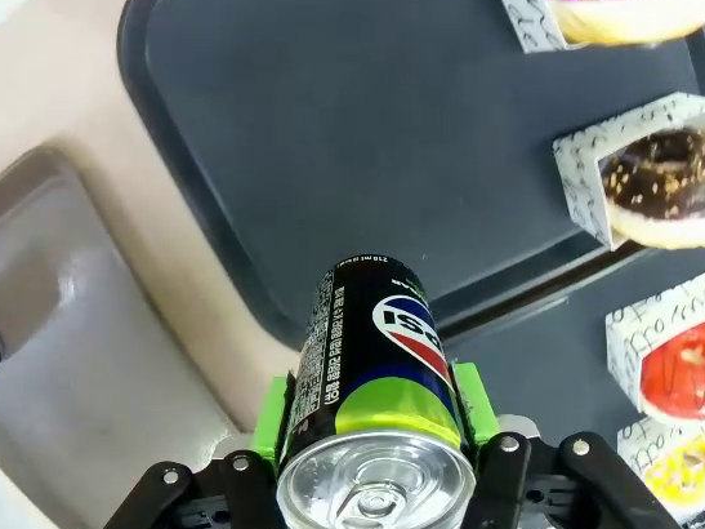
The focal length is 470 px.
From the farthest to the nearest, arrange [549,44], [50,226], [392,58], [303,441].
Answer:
[50,226], [392,58], [549,44], [303,441]

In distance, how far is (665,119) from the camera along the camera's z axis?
0.695 feet

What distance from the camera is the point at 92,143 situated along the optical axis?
9.79 inches

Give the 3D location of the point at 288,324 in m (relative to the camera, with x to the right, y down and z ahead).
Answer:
(-0.041, 0.038, 0.294)

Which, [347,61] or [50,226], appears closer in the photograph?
[347,61]

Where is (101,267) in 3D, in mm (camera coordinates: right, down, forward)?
(-165, 3, 277)

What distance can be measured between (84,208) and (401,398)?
0.801 feet

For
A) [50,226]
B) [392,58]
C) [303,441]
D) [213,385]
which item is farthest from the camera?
[213,385]

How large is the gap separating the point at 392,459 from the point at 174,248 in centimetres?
21.6

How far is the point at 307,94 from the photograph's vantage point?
0.241 meters

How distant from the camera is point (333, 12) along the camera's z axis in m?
0.223

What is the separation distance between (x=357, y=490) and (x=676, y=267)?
0.301 metres

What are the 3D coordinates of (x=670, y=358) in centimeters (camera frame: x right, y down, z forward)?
(20.6, 6.1, 25.0)

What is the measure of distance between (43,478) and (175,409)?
0.707 feet

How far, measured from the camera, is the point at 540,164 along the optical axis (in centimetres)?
25.7

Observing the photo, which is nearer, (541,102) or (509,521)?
(509,521)

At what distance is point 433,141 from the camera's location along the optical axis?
0.825 ft

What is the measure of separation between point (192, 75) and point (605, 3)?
0.688 ft

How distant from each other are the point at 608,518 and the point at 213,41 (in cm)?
26.4

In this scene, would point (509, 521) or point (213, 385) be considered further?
point (213, 385)

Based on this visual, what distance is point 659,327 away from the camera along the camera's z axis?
268 millimetres

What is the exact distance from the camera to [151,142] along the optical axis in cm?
23.9

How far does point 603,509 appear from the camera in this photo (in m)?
0.083
